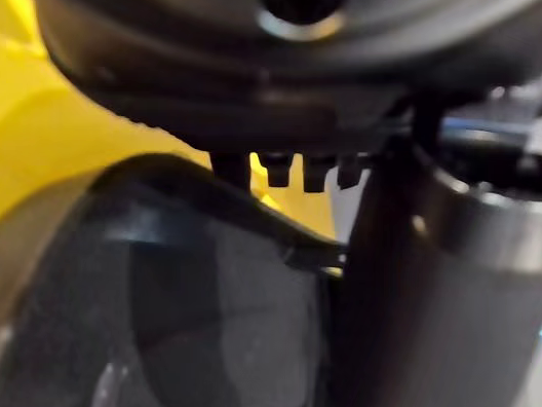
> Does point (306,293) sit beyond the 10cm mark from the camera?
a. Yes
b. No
a
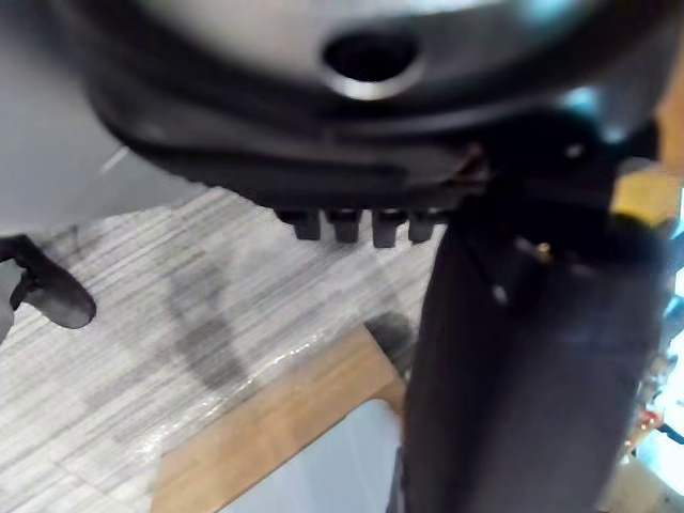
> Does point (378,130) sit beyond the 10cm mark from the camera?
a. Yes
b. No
b
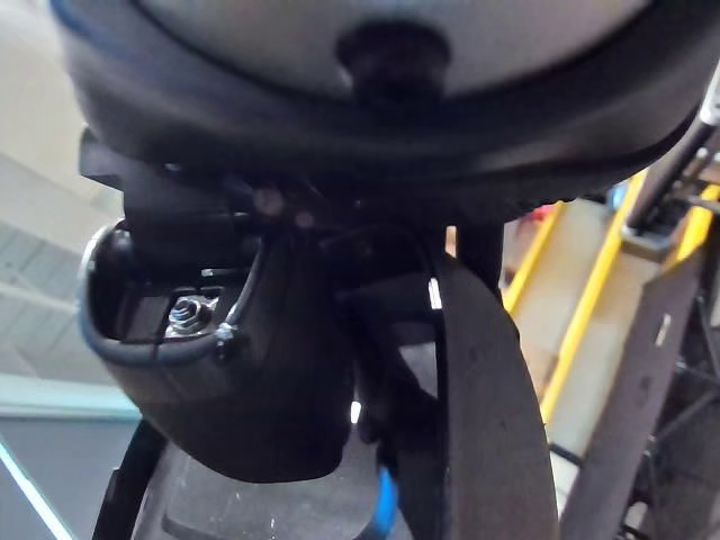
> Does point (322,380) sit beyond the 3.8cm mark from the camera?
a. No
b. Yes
b
